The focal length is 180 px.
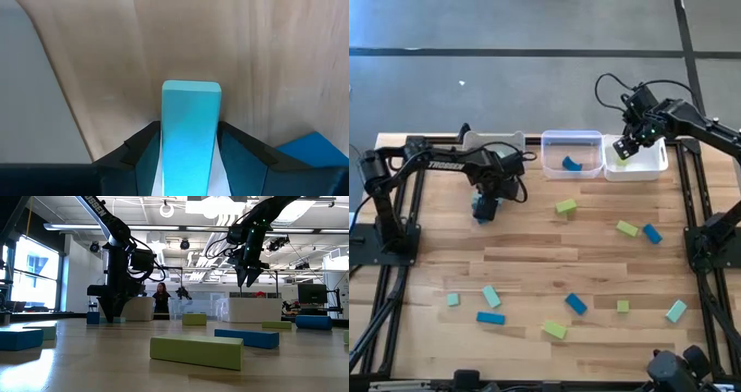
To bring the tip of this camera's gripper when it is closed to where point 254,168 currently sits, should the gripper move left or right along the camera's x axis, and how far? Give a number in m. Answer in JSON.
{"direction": "right", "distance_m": 0.021}

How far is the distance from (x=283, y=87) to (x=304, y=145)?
1.48 inches

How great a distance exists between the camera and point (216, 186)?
13.1 centimetres

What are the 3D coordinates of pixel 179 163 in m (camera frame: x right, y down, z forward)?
(0.002, 0.038, 0.104)

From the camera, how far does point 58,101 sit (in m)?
0.103

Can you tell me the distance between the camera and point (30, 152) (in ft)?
0.388

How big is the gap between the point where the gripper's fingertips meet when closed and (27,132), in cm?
10.6

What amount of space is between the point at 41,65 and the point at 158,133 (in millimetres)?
72

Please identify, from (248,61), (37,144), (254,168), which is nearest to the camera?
(254,168)

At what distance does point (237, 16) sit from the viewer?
8.1 centimetres

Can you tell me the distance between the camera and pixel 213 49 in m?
0.088

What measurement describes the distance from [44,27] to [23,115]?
0.059 meters

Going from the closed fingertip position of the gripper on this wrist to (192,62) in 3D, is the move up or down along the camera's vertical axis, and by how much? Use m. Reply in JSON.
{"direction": "up", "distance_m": 0.038}

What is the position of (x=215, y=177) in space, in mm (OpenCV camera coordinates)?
(29, 57, 128)

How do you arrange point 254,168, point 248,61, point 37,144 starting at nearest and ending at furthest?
point 254,168 → point 248,61 → point 37,144

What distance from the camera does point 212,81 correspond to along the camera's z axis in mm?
95

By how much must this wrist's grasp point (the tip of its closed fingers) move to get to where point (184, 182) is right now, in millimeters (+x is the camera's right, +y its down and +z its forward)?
(-5, 32, 0)

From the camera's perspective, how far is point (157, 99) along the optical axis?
0.334ft

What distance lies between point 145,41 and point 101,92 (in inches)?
1.55

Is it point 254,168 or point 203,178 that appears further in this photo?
point 203,178

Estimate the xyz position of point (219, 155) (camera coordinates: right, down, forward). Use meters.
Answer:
(0.029, 0.037, 0.119)

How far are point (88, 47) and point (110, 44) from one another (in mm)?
12

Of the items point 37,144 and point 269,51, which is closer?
point 269,51

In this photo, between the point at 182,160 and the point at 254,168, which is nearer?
the point at 254,168

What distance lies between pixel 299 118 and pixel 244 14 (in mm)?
67

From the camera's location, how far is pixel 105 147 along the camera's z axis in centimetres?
11.8
